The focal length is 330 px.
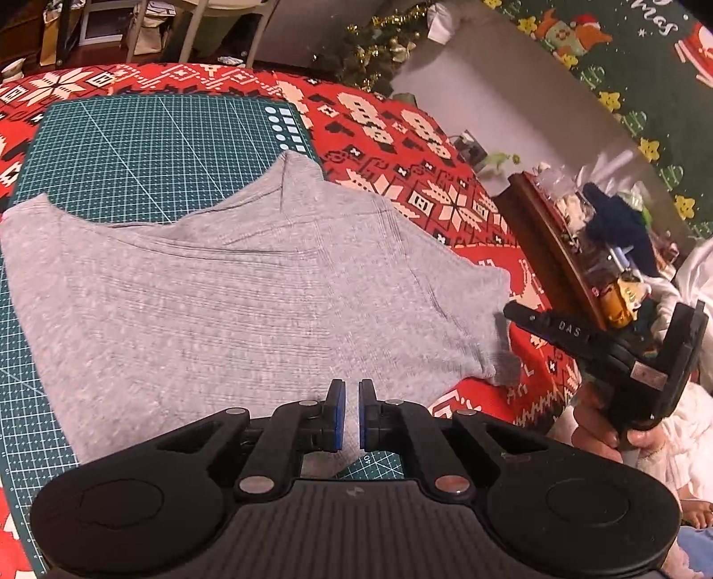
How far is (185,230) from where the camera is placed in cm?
19.7

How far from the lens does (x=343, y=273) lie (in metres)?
0.253

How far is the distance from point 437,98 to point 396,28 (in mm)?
385

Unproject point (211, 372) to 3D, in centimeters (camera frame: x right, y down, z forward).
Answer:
(-8.2, 3.5, 17.4)

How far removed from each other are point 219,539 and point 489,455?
5.9 cm

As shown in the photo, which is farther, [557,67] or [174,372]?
[557,67]

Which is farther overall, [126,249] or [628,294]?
[628,294]

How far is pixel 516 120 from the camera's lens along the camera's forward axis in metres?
0.956

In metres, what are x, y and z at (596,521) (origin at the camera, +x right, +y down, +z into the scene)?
(0.045, 0.039, 0.040)

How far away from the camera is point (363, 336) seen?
24.0 cm

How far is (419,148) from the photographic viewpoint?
44.7cm

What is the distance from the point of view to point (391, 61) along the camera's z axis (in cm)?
119.9

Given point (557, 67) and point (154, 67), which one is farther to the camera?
point (557, 67)

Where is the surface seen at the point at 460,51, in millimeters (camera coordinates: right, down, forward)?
(436, -1073, 1011)

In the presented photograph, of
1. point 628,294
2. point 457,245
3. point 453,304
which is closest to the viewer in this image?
point 453,304

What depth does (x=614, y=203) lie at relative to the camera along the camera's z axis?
0.613 metres

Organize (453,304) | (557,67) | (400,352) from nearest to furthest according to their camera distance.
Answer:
(400,352) < (453,304) < (557,67)

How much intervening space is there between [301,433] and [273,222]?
0.184 metres

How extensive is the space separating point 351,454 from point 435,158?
0.434 m

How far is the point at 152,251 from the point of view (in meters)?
0.176

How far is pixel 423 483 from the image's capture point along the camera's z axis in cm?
6.2

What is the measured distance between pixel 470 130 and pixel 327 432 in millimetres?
1365

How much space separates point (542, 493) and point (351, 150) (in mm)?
381
